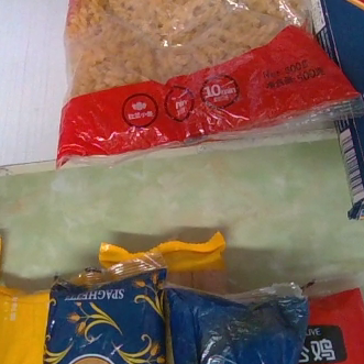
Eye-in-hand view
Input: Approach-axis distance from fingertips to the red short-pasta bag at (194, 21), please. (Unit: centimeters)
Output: Counting only the direction the gripper points, the red short-pasta bag at (194, 21) is ahead of the jaw tips by 21.4 centimeters.
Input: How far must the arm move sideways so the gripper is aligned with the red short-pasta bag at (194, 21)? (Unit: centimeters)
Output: The left/right displacement of the red short-pasta bag at (194, 21) relative to the tool tip is 2.8 centimeters to the right.
